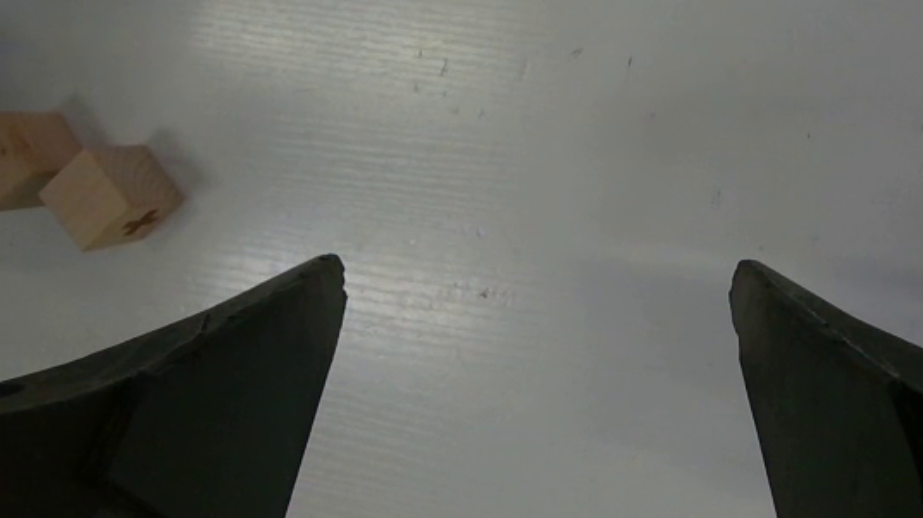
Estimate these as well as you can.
[request] Which direction, left or right, would the small tan cube near x=111, y=197 travel in this view if relocated to the gripper's other side?
[reply] right
[request] Which word, right or left, makes 'the small tan cube near x=111, y=197 is not to the ___ of the gripper' false from the camera's view?
[reply] left
